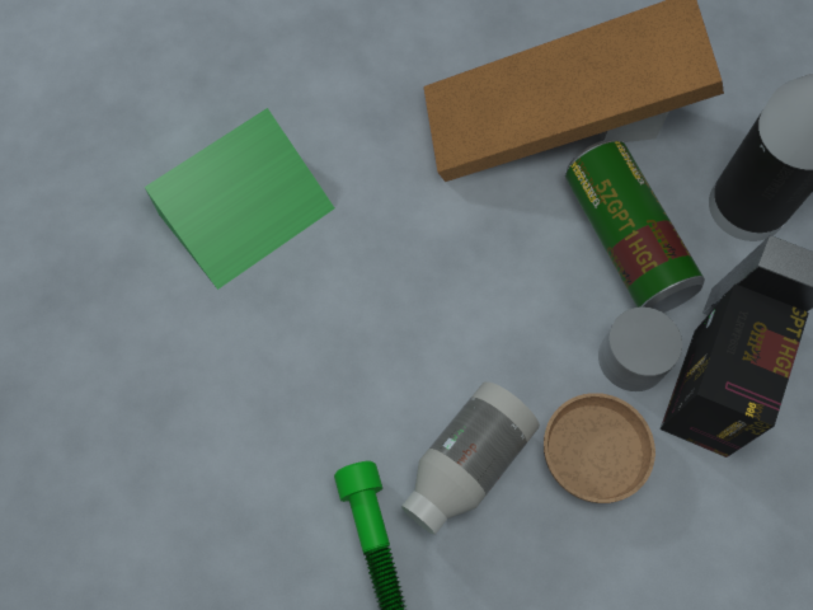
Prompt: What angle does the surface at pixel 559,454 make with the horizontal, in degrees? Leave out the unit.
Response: 0

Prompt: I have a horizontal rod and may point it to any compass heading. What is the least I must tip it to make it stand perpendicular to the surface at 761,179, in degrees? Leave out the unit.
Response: 0

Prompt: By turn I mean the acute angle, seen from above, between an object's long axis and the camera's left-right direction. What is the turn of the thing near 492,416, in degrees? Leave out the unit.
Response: 51

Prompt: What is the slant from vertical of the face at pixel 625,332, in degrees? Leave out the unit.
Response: 90

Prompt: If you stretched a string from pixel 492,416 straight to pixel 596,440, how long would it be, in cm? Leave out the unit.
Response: 9

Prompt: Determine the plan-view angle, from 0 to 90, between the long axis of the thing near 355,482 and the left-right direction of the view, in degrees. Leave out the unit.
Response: 74

